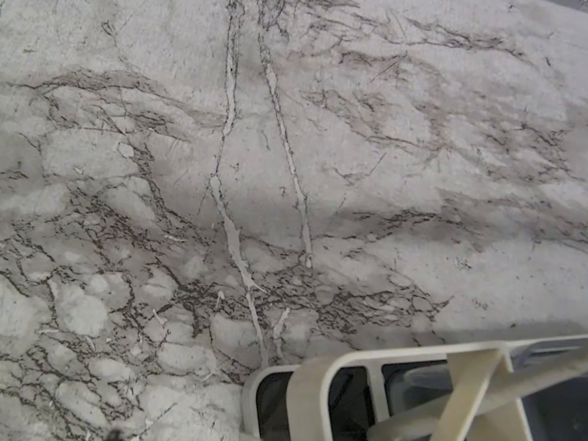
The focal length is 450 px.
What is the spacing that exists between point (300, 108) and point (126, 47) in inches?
5.06

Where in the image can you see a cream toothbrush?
(578,358)

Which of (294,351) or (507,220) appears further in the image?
(507,220)

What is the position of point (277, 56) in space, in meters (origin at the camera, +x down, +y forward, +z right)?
(-0.113, 0.334, -0.014)

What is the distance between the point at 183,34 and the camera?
0.313 metres

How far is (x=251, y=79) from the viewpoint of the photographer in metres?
0.320

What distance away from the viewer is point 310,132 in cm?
32.1

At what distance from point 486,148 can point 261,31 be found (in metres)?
0.181

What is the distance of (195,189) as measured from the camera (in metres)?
0.278

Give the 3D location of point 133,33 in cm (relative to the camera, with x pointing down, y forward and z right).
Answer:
(-12.5, 30.0, -11.4)

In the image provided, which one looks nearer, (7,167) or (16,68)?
(7,167)

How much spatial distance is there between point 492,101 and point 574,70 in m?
0.088

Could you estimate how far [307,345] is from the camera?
27.2cm

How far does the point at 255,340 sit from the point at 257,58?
0.612ft

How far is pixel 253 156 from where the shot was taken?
11.79 inches

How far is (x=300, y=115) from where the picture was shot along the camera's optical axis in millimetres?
323

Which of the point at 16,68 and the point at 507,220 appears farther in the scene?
the point at 507,220

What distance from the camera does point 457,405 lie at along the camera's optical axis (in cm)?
17.7
